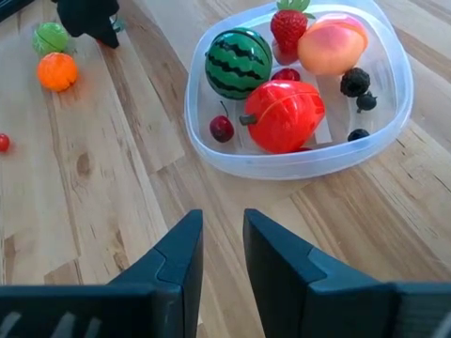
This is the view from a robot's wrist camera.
> Pulling the tub seen at (337, 116) toward the side edge of the photo it's farthest from: left or right?
left
> An arrow drawn on the photo from the striped green ball seen at (238, 62) to the peach-coloured ball seen at (328, 45) points which way horizontally, left or right?
right
> To wedge a folded napkin into the gap between the striped green ball seen at (238, 62) and the peach-coloured ball seen at (328, 45), which side of the striped green ball seen at (238, 62) should it go against, from the camera's view: left or right?
right
> Hit the tub seen at (337, 116) sideways toward the farthest side edge of the frame. Which way is that, left or right?
left
